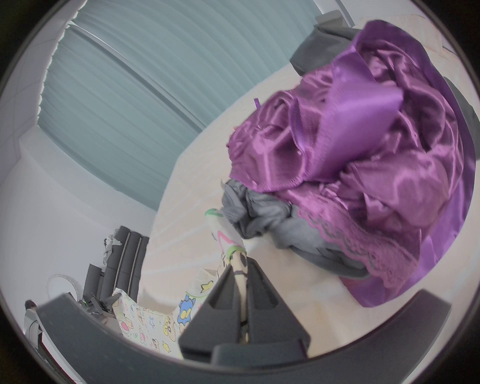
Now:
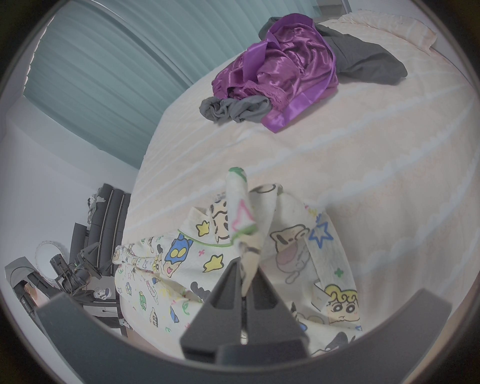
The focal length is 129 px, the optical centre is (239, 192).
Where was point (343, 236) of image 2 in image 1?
out of view
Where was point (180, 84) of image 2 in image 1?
[192, 127]
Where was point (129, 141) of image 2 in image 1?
[146, 185]
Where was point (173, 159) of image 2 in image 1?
[183, 261]
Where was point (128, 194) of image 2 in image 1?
[145, 238]
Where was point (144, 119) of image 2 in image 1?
[159, 163]
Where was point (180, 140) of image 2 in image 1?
[191, 227]
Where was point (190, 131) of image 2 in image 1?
[203, 219]
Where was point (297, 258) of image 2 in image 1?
out of view
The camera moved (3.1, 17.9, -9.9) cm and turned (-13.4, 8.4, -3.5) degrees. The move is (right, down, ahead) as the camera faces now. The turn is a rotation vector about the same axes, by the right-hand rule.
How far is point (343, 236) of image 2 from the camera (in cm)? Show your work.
Match in image 1: out of view, so can't triangulate
Depth ≈ 10.1 cm
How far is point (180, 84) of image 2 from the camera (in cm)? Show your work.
Match in image 1: (192, 127)
Lens distortion: too large to triangulate
Depth ≈ 102.2 cm
